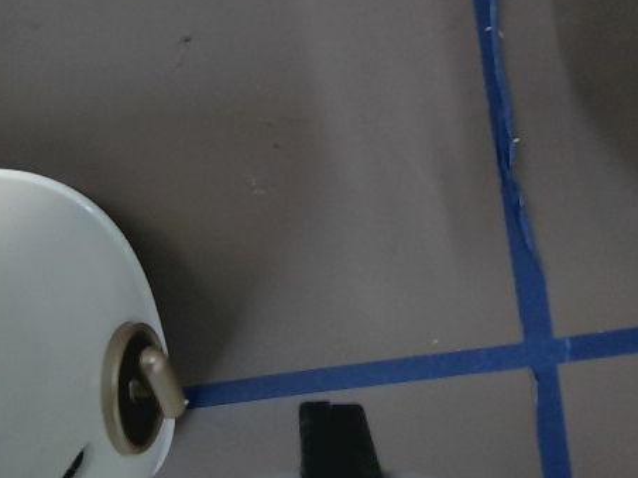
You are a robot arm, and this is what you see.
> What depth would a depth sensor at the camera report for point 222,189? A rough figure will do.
Roughly 8 inches.
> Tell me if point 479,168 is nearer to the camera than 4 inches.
No.
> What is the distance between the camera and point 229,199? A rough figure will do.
Roughly 9 inches.
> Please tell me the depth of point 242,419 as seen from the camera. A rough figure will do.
Roughly 10 inches.
